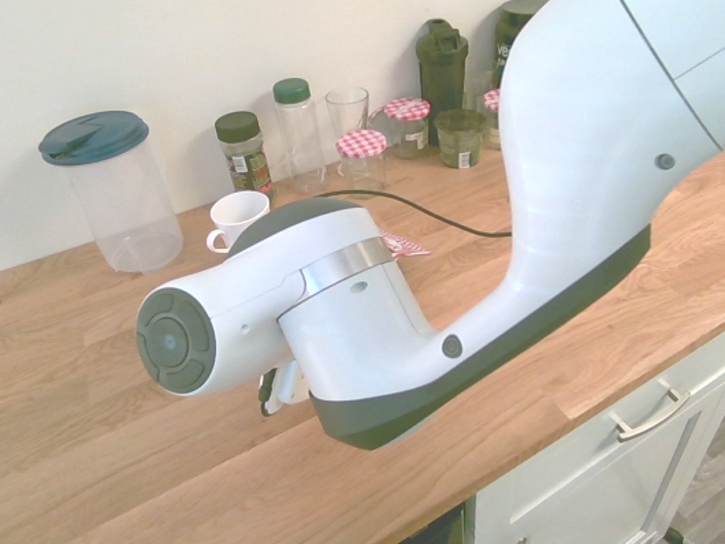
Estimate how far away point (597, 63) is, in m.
0.216
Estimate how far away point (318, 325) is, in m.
0.350
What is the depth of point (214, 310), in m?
0.331
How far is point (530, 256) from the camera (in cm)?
26.5
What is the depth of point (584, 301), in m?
0.262
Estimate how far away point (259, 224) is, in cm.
38.3
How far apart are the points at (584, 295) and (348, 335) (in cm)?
15.4
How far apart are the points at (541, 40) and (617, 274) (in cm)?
11.5
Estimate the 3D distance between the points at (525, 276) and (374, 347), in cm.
12.1
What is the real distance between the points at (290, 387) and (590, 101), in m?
0.400
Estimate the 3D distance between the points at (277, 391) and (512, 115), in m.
0.376
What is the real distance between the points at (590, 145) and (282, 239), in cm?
21.2
